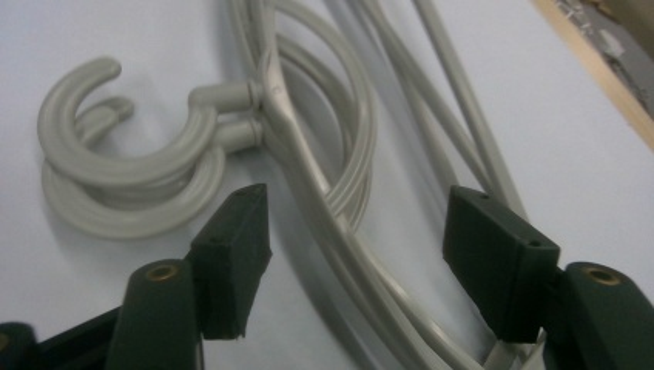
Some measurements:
What is the direct line distance between the hooks at pixel 116,165 and the surface at 218,205?
a. 44 millimetres
b. 20 millimetres
Answer: a.
From where this photo was taken, how far away is the surface at 443,347?
a. 153 millimetres
b. 86 millimetres
c. 273 millimetres
d. 48 millimetres
Answer: a.
For the log: distance between the surface at 443,347 and the surface at 381,76?
a. 79 millimetres
b. 38 millimetres
c. 338 millimetres
d. 163 millimetres
Answer: d.
Pick the nearer of the hooks at pixel 116,165 and the surface at 398,148.
a. the hooks at pixel 116,165
b. the surface at 398,148
Answer: a.
The surface at 218,205 — depth?
a. 155 millimetres
b. 79 millimetres
c. 304 millimetres
d. 40 millimetres
Answer: a.
From where the camera sits, does the surface at 156,73 lie nearer than the surface at 411,20?
a. No
b. Yes
Answer: b.
